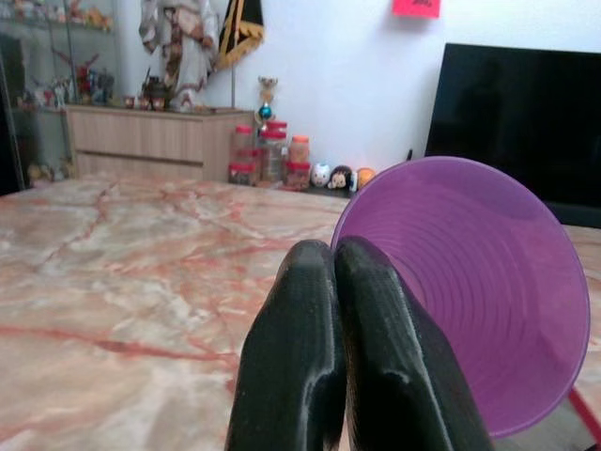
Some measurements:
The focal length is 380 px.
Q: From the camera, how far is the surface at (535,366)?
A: Estimated at 109 mm.
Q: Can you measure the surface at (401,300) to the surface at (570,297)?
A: They're about 74 mm apart.
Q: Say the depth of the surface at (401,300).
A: About 67 mm.
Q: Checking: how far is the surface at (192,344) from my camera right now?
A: 408 mm from the camera.
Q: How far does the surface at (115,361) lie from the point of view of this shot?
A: That's 376 mm.
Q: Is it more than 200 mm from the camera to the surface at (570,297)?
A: no
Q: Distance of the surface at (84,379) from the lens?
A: It's roughly 350 mm from the lens.
